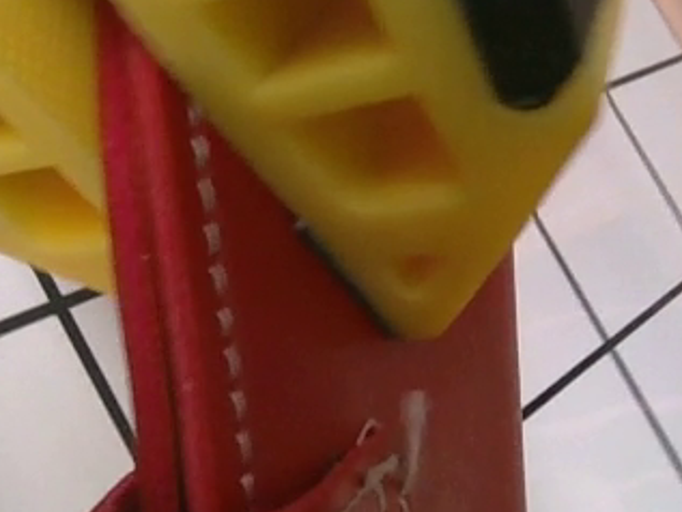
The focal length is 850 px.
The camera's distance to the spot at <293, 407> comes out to 6.4 cm.
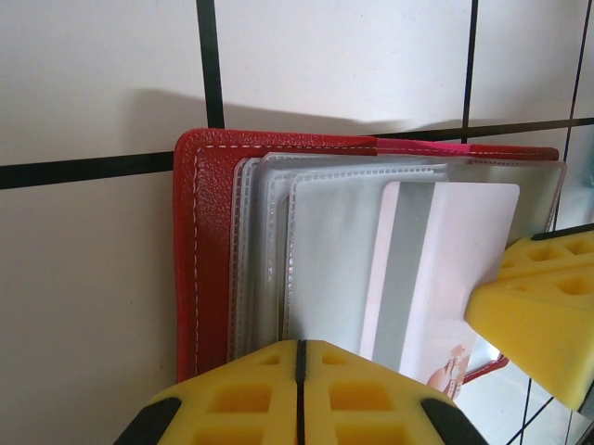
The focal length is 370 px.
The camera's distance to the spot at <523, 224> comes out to 13.9 cm.
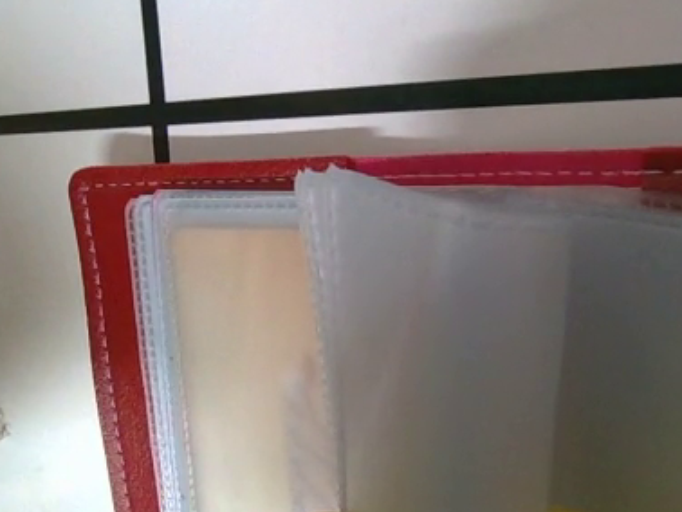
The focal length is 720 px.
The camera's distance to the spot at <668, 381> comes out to 8.1 cm.
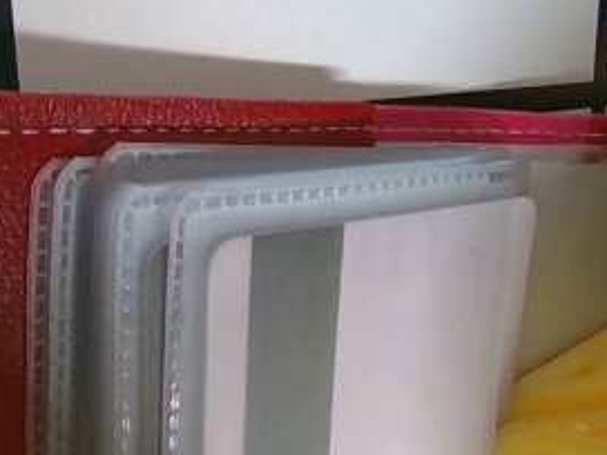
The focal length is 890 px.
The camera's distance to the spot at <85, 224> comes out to 7.8 cm.
